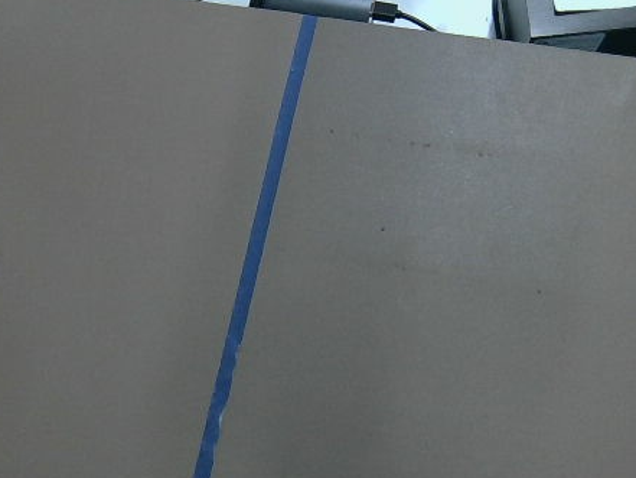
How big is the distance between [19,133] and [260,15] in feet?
0.589

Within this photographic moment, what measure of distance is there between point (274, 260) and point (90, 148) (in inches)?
5.77

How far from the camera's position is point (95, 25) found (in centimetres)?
46.7

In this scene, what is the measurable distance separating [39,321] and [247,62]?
0.700ft

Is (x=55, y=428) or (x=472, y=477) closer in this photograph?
(x=472, y=477)

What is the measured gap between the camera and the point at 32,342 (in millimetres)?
417

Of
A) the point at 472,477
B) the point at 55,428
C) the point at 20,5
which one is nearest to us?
the point at 472,477

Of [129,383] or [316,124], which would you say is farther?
[316,124]

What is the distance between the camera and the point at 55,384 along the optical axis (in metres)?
0.409

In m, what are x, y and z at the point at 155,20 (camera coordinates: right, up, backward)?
(-0.111, 0.148, -0.464)

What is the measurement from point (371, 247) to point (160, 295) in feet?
0.440

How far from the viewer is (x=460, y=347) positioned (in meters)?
0.390

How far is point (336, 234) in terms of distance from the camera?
1.359ft

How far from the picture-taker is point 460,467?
1.223ft

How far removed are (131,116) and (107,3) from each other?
0.283 feet

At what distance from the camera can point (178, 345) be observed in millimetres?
407

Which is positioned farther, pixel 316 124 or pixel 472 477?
pixel 316 124

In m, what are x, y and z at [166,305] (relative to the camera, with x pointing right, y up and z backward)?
(-0.094, -0.041, -0.414)

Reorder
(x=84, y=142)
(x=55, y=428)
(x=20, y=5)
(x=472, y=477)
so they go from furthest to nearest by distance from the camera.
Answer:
(x=20, y=5) → (x=84, y=142) → (x=55, y=428) → (x=472, y=477)

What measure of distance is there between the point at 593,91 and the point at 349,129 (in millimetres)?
154

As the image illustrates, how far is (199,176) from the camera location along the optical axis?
0.433 metres

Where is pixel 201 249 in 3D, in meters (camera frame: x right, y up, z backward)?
(-0.073, -0.006, -0.421)

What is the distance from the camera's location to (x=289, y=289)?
0.409 m
